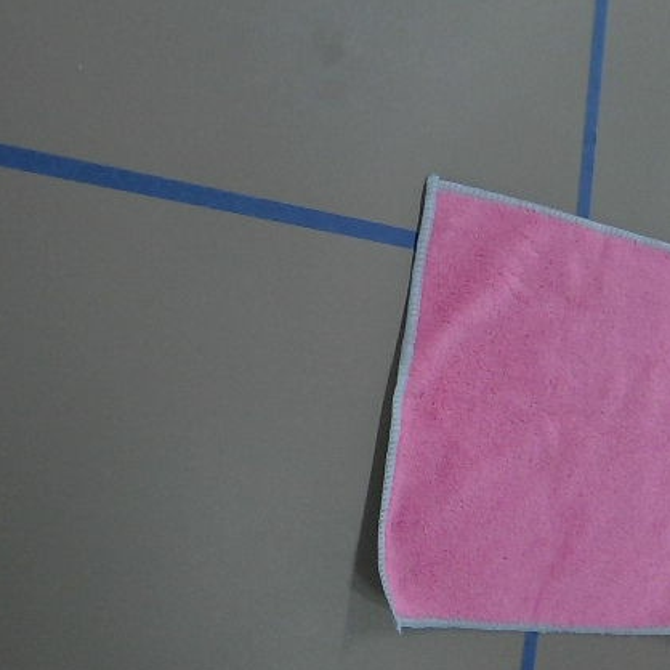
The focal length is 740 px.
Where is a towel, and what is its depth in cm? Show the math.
Location: (556, 407)
Edge pixels: (533, 629), (583, 220)
Size in pixels = sqrt((583 - 533)**2 + (629 - 220)**2) = 412 px
Real size ~ 24.3 cm
Depth = focal length * real size / size in pixels = 740 * 24.3 / 412 = 43.6 cm
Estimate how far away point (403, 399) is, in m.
0.401
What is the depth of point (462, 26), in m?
0.414
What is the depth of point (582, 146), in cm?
44.6
